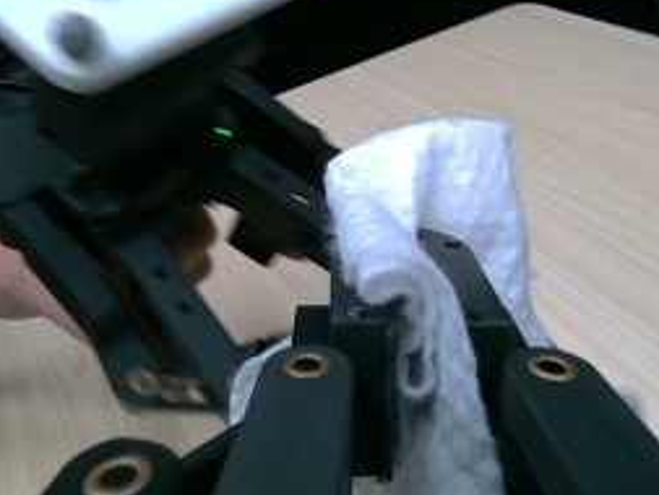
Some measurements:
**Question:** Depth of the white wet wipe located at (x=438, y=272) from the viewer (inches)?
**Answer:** Around 3.1in

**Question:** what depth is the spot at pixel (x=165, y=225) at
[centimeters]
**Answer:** Around 14.8cm

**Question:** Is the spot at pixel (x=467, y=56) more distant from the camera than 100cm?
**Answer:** No

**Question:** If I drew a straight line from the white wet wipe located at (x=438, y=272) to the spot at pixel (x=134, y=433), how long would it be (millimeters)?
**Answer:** Around 236mm

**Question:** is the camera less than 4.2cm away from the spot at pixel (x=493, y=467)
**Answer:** No

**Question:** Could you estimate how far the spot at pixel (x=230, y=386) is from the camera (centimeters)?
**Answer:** Around 13.2cm

